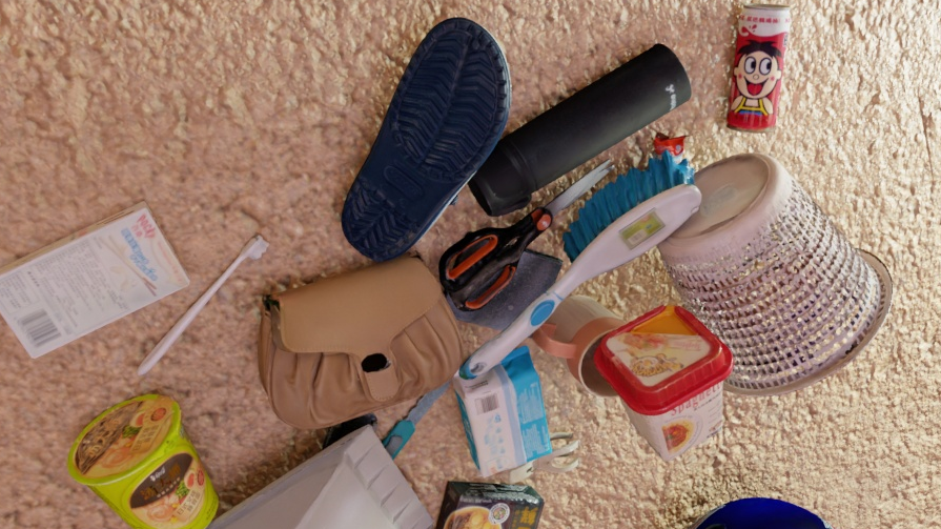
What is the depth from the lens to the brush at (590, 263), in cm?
100.6
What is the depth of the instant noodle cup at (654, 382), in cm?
98.9
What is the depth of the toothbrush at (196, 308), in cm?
93.5
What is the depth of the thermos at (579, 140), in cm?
99.6
